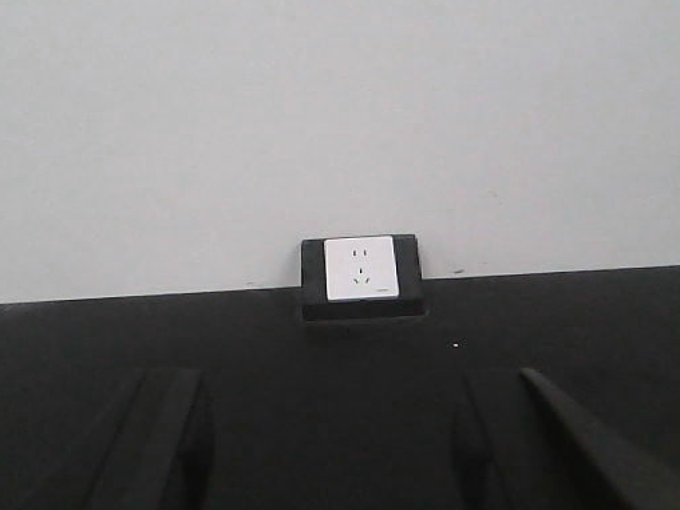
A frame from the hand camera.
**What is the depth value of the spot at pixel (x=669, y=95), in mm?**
765 millimetres

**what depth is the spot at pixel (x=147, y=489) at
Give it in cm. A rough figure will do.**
8 centimetres

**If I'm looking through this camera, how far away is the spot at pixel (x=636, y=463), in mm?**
83 millimetres

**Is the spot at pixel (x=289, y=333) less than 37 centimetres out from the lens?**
no

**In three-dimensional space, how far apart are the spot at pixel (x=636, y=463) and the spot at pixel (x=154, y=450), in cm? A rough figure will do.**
6 centimetres

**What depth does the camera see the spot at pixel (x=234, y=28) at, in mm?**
725 millimetres

